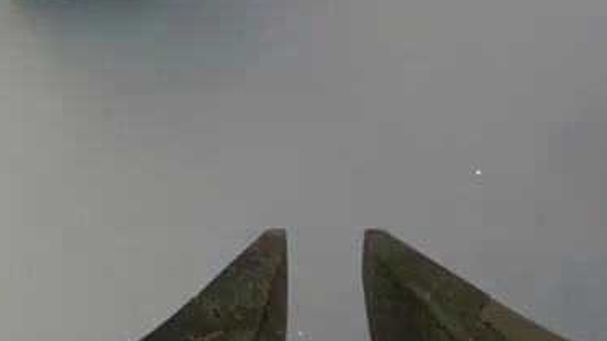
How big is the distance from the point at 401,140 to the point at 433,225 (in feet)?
0.093

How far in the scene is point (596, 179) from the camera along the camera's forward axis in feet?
0.482

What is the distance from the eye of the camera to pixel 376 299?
91mm

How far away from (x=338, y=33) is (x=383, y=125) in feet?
0.129

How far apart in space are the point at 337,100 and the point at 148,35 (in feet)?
0.275

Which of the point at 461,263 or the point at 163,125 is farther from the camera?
the point at 163,125

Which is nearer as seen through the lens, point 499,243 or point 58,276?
point 499,243

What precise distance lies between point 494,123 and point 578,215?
0.034 m

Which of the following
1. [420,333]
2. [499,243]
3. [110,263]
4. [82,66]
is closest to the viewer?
[420,333]

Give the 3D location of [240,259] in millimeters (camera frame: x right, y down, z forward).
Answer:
(-11, 15, 90)

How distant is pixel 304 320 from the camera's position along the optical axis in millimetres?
150

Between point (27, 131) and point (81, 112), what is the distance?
24mm

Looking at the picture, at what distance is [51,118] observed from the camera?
0.658ft

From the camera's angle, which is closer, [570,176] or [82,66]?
[570,176]

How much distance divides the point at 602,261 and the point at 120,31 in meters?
0.183

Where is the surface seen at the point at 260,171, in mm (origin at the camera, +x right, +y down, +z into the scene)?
(-14, 0, 171)

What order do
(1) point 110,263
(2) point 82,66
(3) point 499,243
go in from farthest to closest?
1. (2) point 82,66
2. (1) point 110,263
3. (3) point 499,243

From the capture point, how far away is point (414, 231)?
15.3 centimetres

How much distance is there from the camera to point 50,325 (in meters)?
0.168

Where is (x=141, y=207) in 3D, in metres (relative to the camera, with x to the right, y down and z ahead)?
(-0.054, 0.012, 0.176)

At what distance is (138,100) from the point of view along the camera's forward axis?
0.635 feet

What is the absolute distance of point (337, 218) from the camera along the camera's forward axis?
15.9 cm

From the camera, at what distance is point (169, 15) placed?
20.6cm
